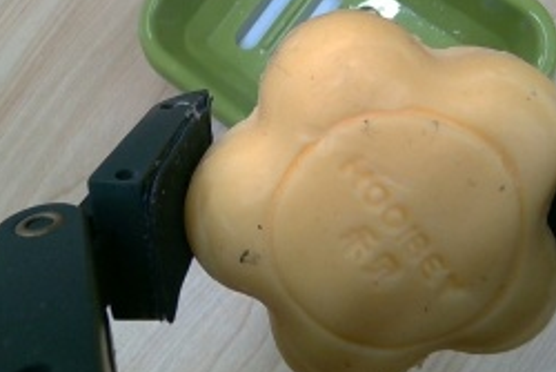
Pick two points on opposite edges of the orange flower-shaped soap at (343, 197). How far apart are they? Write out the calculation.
Actual size ≈ 5.3 cm
Edge pixels: (192, 181), (546, 220)
Apparent size = √((546 - 192)² + (220 - 181)²) = 356 px
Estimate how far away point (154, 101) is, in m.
0.202
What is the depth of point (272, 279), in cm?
6.6
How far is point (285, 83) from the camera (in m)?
0.065
